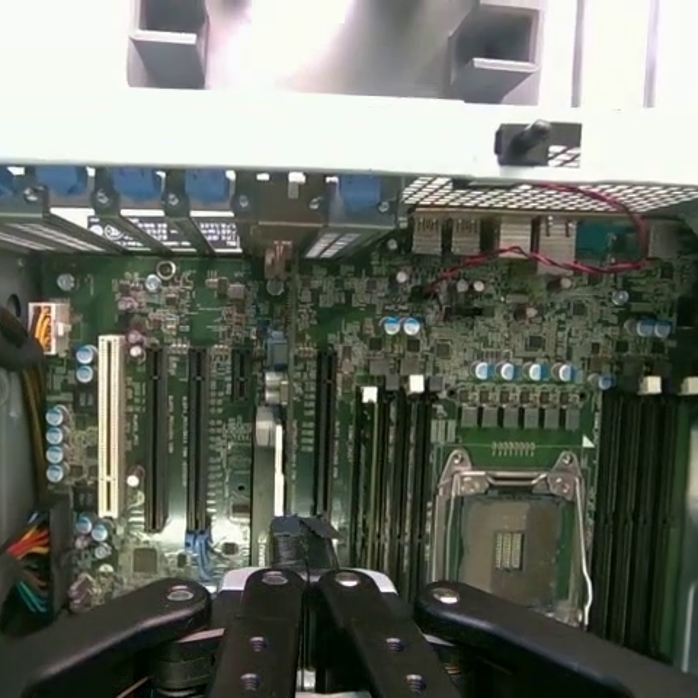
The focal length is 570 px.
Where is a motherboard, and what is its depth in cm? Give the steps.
Position in the image: (383, 393)
Opposite edges: (47, 415), (599, 429)
Apparent span = sqrt((599 - 47)**2 + (429 - 415)**2) = 552 px
Physical span ~ 27.1 cm
Distance from the camera = focal length * physical span / apparent span = 570 * 27.1 / 552 = 28.0 cm
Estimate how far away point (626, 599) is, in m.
0.289
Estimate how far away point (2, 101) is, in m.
0.122
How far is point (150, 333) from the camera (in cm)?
27.6
